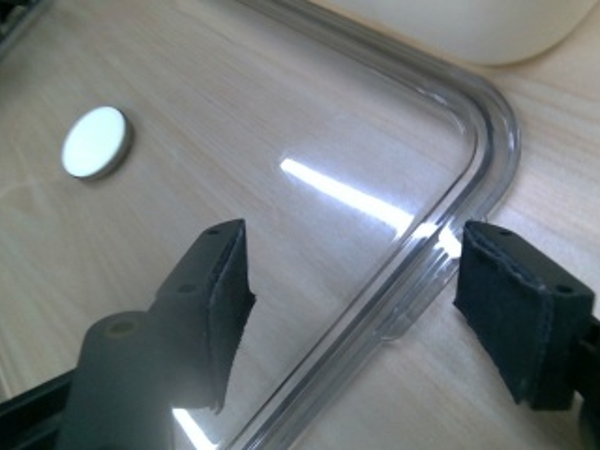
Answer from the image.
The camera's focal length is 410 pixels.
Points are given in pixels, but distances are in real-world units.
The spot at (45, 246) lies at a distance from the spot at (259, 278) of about 11.3 cm.
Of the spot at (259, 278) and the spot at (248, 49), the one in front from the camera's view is the spot at (259, 278).
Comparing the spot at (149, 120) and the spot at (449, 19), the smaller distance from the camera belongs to the spot at (449, 19).
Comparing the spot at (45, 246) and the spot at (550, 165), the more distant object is the spot at (45, 246).
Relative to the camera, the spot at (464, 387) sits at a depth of 10.1 cm.
